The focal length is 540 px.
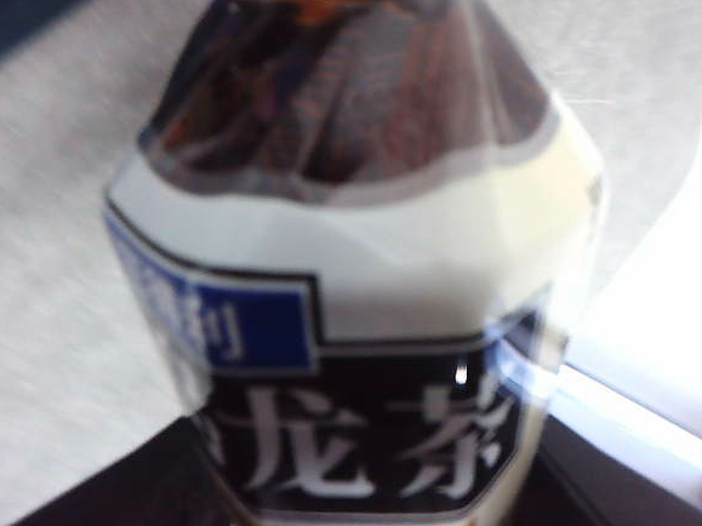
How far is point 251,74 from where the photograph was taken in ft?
0.642

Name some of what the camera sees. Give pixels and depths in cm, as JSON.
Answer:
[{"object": "bottle", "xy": [354, 281], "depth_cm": 5.8}]

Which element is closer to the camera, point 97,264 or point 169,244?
point 169,244

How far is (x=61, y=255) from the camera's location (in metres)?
0.203

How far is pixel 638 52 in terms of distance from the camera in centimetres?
47.1

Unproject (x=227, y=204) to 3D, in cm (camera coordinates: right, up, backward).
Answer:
(-2.6, 1.3, -11.7)

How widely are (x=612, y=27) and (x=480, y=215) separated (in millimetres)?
231

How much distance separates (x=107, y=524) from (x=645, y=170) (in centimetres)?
65.3

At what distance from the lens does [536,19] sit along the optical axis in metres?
0.350

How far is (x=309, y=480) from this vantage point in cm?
6.5

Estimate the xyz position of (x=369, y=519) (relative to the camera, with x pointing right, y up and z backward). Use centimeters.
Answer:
(0.2, -3.1, -6.6)

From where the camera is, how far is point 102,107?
0.632ft

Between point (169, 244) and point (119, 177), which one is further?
point (119, 177)

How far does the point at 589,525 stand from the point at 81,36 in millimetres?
194

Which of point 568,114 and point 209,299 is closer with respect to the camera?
point 209,299

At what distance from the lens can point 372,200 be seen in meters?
0.181

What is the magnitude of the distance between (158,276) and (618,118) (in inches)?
19.30

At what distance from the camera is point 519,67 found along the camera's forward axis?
39.0 centimetres
